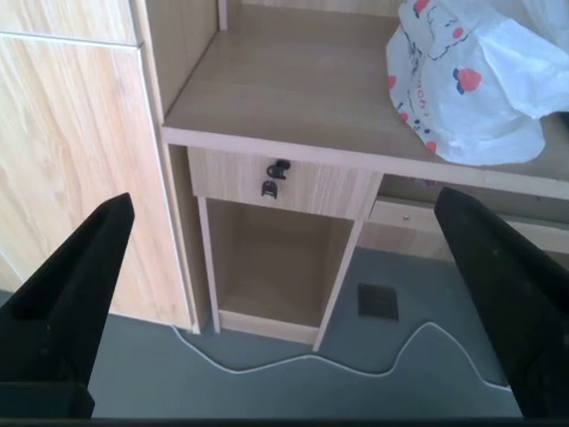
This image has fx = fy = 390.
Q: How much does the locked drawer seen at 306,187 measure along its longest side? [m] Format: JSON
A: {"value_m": 0.273}
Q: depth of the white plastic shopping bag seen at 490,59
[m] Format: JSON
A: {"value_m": 0.387}
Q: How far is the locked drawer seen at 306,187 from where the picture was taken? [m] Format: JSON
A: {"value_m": 0.576}
